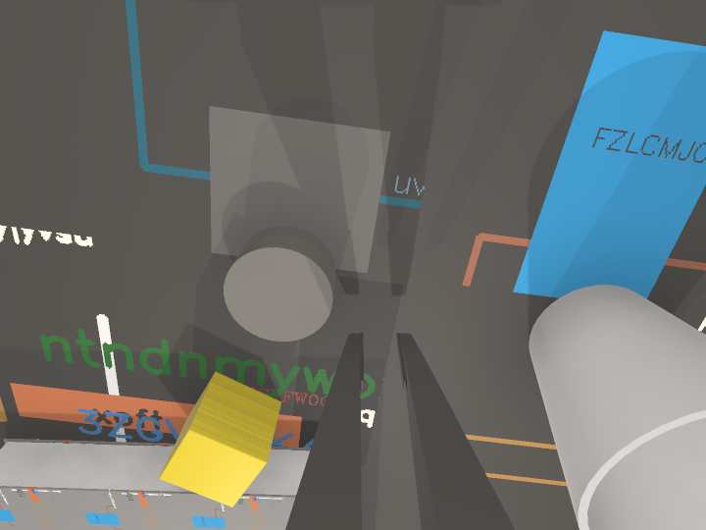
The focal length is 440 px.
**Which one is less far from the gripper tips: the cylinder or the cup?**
cylinder

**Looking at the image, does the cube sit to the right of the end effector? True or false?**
False

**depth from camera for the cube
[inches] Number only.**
7.9

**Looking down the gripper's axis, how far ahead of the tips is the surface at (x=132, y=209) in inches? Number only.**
0.7

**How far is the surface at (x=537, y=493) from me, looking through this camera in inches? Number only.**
10.5

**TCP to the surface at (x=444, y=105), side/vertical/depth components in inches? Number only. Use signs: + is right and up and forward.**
(+0.9, +3.8, +0.6)

